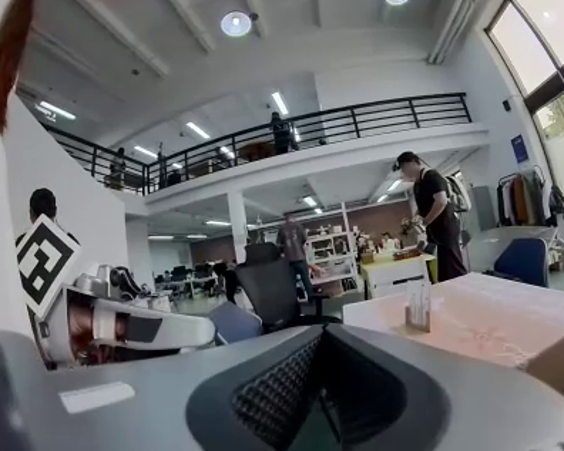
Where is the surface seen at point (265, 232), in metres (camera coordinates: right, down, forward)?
(-0.332, 0.142, 4.354)

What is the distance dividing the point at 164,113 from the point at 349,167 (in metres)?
4.976

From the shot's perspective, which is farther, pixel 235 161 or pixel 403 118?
pixel 235 161

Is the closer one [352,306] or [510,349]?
[510,349]

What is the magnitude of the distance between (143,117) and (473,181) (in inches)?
342.47

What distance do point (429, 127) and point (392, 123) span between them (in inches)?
30.35

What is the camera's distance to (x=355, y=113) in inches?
155.65

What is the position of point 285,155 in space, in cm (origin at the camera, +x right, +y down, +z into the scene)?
(4.1, -129.9, 392.3)

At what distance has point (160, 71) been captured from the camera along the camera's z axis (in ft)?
15.436

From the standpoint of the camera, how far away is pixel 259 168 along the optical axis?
4058mm

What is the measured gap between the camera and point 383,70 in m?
3.898

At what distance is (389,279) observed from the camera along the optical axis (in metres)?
1.149

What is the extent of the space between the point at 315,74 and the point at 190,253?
6.910 meters

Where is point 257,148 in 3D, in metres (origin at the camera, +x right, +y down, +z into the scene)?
(-0.591, -1.709, 4.716)

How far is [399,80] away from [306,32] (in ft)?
8.303

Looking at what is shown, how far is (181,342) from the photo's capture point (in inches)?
7.00

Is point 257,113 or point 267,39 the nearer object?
point 267,39

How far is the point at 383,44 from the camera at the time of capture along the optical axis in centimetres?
373.7

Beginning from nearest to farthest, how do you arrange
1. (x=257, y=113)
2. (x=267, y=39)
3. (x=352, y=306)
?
(x=352, y=306), (x=267, y=39), (x=257, y=113)

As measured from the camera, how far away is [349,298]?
3673 mm

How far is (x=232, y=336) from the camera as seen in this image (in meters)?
1.101

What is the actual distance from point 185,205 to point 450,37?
6842 millimetres

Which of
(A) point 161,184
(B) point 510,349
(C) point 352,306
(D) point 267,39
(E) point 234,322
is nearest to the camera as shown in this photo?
(B) point 510,349
